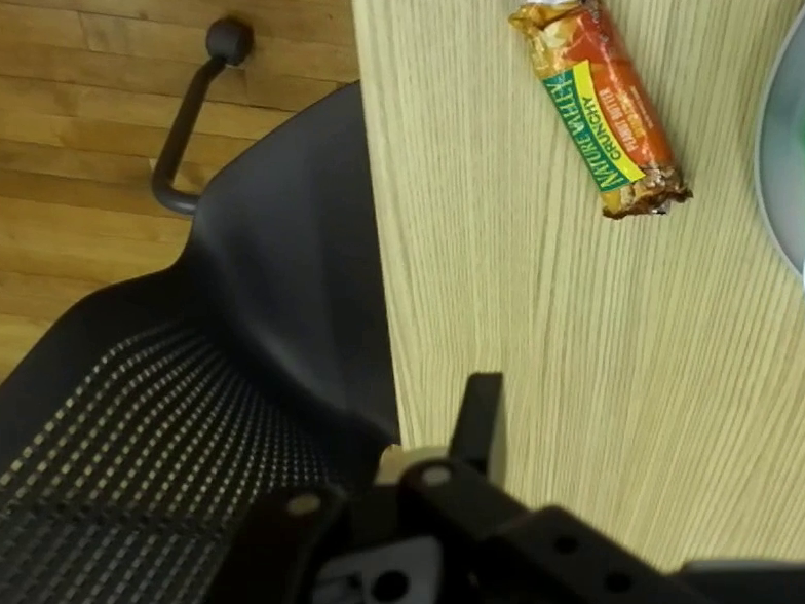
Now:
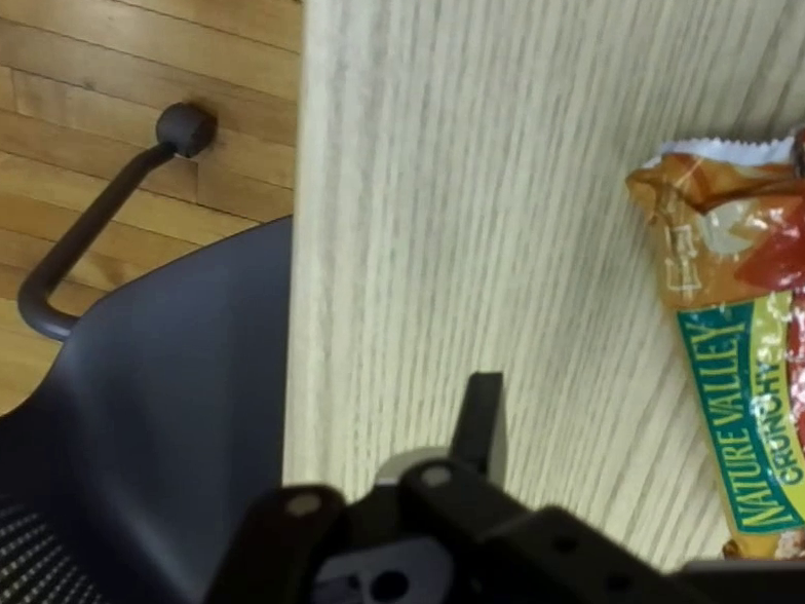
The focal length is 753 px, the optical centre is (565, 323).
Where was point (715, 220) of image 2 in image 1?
[548, 32]
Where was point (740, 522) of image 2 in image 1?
[599, 186]
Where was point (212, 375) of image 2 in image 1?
[302, 223]
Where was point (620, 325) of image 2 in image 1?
[528, 97]
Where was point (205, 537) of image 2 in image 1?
[320, 349]
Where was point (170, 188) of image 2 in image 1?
[226, 95]
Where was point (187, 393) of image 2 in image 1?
[288, 240]
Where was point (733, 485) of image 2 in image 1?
[591, 165]
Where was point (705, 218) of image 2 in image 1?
[544, 32]
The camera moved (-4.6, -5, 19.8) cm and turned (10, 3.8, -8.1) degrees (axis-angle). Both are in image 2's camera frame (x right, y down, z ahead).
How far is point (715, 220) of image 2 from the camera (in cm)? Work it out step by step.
In image 1: (548, 32)
Lens distortion: small
Corrected for the turn = (548, 32) rotated by (-10, -3.8, 8.1) degrees = (530, 171)
Parallax in x = 530 − 715 = -185 px
Pixels from centre = 530 − 565 = -35 px
Depth = (focal length × move right − pixels from centre × move ahead) ÷ parallax = (753 × (-4.6) − (-35) × 19.8) ÷ (-185) = (-3463.8 − (-693)) ÷ (-185) = -2770.8 ÷ (-185) = 15.0 cm
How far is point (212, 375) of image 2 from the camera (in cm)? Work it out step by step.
In image 1: (302, 223)
Lens distortion: small
Corrected for the turn = (302, 223) rotated by (-10, -3.8, 8.1) degrees = (256, 314)
Parallax in y = 314 − 375 = -61 px
Pixels from centre = 314 − 323 = -9 px
Depth = (focal length × move down − pixels from centre × move ahead) ÷ parallax = (753 × (-5) − (-9) × 19.8) ÷ (-61) = (-3765 − (-178.2)) ÷ (-61) = -3586.8 ÷ (-61) = 58.8 cm
